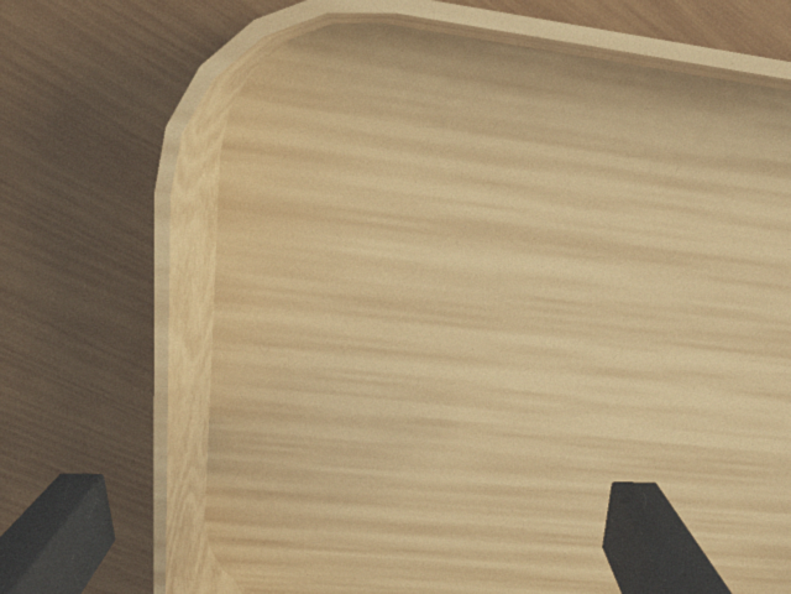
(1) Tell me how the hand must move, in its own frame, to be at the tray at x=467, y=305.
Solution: right: 3 centimetres, up: 3 centimetres and forward: 4 centimetres
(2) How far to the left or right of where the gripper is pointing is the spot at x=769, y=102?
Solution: right: 10 centimetres
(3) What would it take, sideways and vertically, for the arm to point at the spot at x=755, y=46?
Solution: right: 9 centimetres and up: 10 centimetres
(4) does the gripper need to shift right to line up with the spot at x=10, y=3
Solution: no
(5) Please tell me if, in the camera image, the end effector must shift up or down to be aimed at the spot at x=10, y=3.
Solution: up
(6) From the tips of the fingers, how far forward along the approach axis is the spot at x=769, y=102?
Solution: approx. 4 centimetres
